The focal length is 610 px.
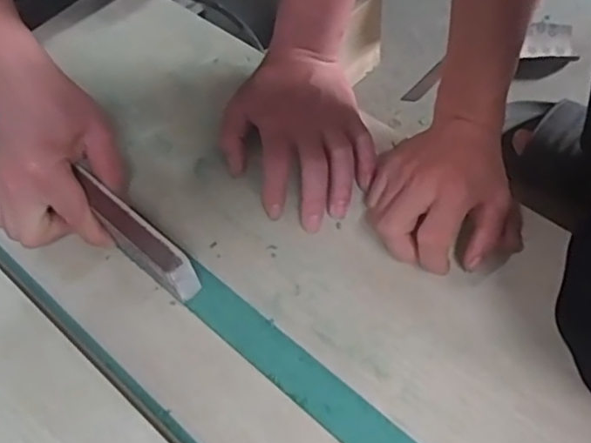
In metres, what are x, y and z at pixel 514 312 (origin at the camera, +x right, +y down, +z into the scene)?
(0.152, 0.063, 0.425)

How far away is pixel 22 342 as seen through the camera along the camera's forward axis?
40.3 centimetres

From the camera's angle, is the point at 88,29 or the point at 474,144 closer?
the point at 474,144

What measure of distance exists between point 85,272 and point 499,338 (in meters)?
0.304

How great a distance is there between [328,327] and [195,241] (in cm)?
12.3

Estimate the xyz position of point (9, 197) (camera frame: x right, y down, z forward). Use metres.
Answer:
(-0.205, -0.018, 0.440)

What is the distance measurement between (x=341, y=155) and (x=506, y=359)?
18.4 centimetres

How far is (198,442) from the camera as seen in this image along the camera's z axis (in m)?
0.401

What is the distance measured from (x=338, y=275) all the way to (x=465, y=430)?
5.29 inches

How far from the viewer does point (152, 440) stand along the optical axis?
0.370 meters

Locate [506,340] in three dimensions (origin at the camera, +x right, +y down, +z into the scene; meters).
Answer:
(0.142, 0.080, 0.414)

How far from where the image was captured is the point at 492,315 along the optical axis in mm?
425

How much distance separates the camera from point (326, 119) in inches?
18.86

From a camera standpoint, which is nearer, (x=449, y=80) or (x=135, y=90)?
(x=449, y=80)

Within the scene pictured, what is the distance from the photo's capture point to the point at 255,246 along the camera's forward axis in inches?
18.52

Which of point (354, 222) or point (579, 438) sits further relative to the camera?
point (354, 222)

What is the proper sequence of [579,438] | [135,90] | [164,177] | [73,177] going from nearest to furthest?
[579,438] → [73,177] → [164,177] → [135,90]

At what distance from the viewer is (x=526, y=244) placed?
45.3cm

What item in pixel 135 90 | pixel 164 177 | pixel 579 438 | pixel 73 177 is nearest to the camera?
pixel 579 438

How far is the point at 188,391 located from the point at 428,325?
169 mm

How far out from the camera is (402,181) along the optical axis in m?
0.441

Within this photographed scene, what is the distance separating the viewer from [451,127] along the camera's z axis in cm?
45.9

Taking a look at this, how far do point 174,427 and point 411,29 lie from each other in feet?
1.977
